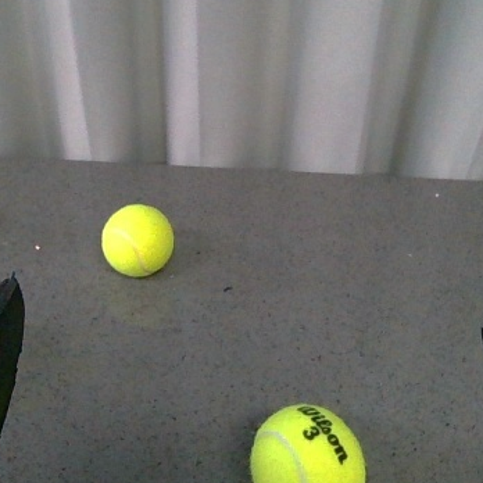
Question: How much does the wrist need to advance for the fingertips to be even with the ball at (306, 458)? In millimetres, please. Digits only.
Answer: 107

Question: In the image from the wrist camera, what shift lines the gripper up on the ball at (306, 458)? In millimetres, please.
Answer: 49 to the right and 215 down

